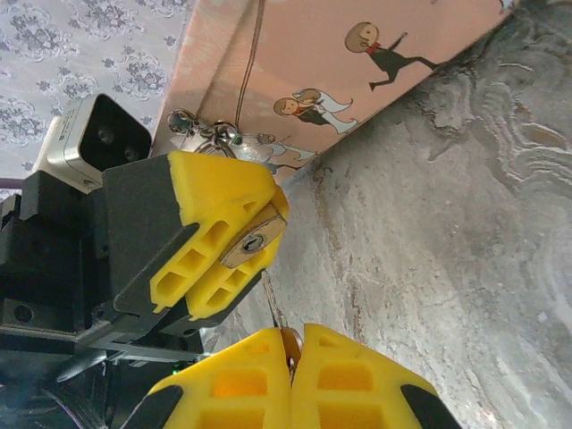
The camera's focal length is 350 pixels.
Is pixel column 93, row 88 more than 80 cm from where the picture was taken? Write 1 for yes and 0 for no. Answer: 0
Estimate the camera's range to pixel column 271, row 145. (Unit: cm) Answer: 18.1 cm
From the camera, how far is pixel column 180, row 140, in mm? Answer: 178 mm
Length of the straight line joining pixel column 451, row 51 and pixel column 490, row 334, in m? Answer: 0.099 m
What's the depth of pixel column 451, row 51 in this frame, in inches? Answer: 4.9 in
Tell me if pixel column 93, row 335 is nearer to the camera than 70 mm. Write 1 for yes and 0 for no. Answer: 0
